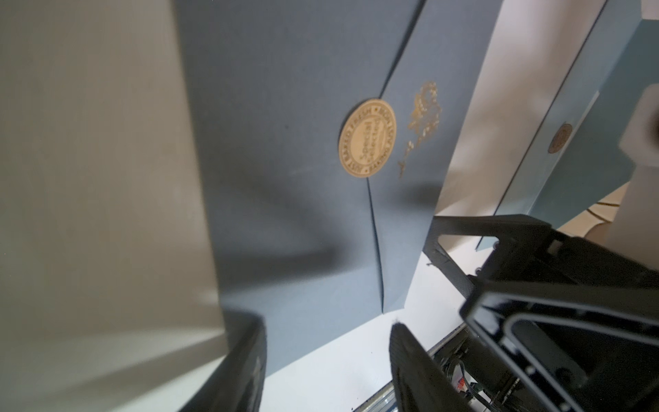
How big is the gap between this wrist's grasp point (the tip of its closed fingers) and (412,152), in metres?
0.08

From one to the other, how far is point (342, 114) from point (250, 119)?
2.9 centimetres

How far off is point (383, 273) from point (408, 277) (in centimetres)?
3.6

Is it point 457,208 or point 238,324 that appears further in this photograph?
point 457,208

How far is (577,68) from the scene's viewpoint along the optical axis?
17.5 cm

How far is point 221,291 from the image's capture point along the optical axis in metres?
0.08

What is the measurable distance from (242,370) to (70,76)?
7.8cm

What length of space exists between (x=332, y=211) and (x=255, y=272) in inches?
1.42

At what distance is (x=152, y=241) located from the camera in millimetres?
62

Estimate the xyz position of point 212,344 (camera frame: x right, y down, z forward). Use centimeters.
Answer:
(-4.5, 5.1, 8.9)

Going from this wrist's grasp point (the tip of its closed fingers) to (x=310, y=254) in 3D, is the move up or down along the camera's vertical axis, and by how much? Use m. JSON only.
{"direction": "up", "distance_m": 0.031}

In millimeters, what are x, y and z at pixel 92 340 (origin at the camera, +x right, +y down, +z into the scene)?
(-67, 36, 65)

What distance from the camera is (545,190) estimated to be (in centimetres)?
26.4

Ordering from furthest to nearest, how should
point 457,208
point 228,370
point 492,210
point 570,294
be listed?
point 492,210 > point 457,208 > point 570,294 > point 228,370

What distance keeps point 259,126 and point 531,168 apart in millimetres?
260

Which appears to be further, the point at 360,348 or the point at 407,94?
the point at 360,348

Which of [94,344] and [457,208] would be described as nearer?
[94,344]

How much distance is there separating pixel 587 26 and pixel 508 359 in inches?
8.20

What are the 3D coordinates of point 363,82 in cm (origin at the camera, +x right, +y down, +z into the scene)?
(1.1, -3.6, 7.2)

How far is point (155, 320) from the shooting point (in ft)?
0.24

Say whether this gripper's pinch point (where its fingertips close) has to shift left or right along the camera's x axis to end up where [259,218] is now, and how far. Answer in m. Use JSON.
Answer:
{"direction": "left", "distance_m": 0.023}

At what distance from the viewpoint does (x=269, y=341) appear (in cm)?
10.7

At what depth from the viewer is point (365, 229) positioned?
0.361 feet

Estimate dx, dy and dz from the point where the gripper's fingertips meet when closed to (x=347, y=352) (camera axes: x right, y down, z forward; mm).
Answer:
(13, 46, 66)

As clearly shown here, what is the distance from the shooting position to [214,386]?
6.3 centimetres

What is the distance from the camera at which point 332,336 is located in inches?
5.42

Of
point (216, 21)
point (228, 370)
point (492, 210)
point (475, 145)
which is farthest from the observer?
point (492, 210)
